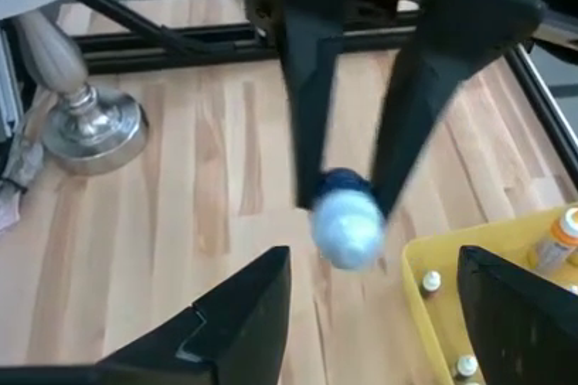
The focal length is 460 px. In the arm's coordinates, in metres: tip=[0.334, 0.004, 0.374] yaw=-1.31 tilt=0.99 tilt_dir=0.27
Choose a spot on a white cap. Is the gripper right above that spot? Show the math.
White cap: at (346, 224)
Spot straight below the gripper: (384, 270)
Gap right in the picture ≈ -0.009 m
Gap up in the picture ≈ 0.009 m
Picture right, in the arm's axes = (cos(yaw), sin(yaw)) = (cos(-1.31), sin(-1.31)) = (0.258, -0.966)
Picture up, in the arm's axes = (-sin(yaw), cos(yaw)) = (0.966, 0.258)
Move = gap right × picture right + gap up × picture up = -0.009 × (0.258, -0.966) + 0.009 × (0.966, 0.258) = (0.006, 0.011) m
New position = tip + move = (0.334, 0.004) + (0.006, 0.011) = (0.340, 0.015) m
Distance to move = √(0.006² + 0.011²) = 0.013 m
Lined up (within 0.02 m)? 0.013 < 0.02, so yes
